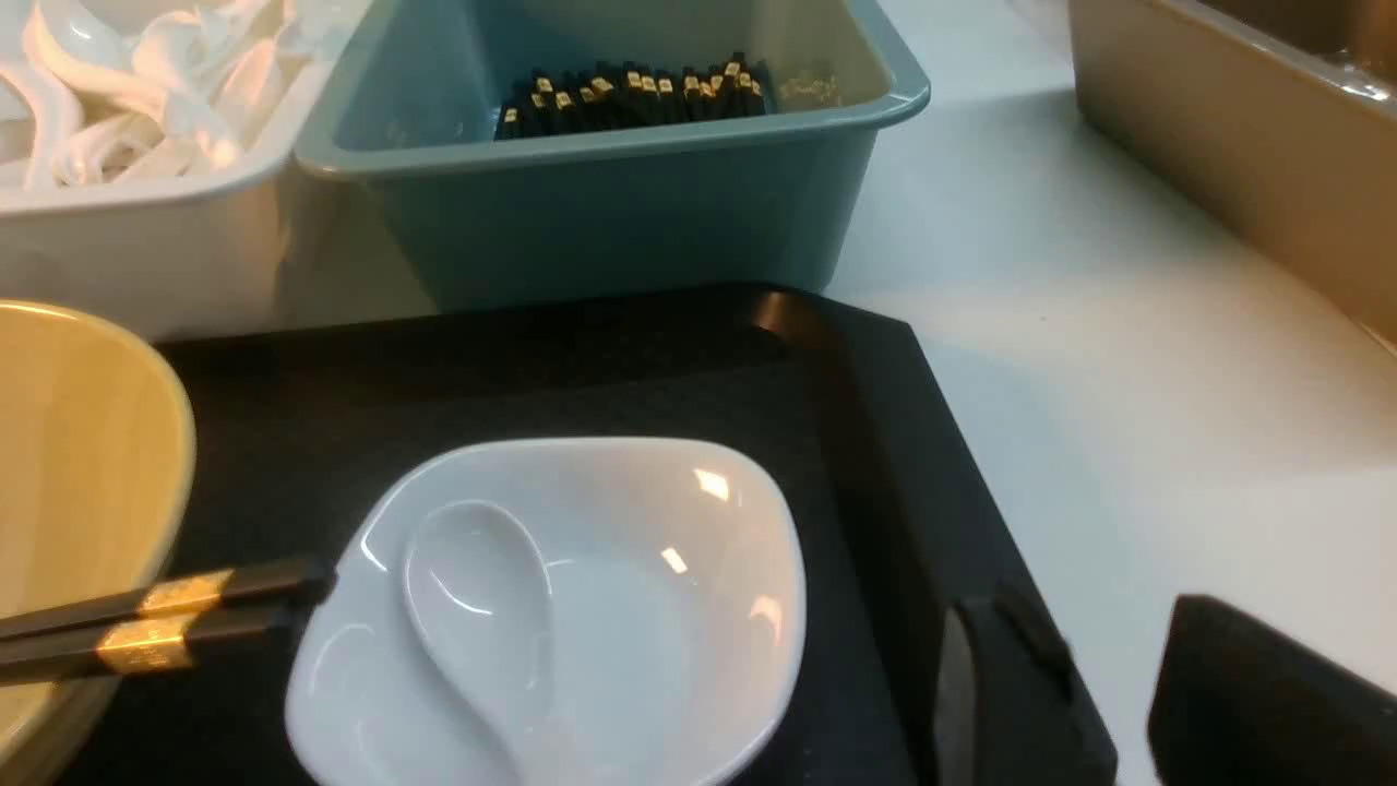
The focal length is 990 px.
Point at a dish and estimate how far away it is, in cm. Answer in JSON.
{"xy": [652, 516], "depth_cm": 28.8}
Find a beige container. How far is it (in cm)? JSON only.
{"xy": [1225, 85], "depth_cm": 40.1}
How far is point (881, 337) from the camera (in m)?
0.341
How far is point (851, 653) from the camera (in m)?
0.266
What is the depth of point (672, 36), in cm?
59.3
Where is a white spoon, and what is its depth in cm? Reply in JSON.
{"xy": [477, 591], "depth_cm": 27.5}
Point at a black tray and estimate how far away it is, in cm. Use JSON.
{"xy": [764, 369], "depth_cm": 37.0}
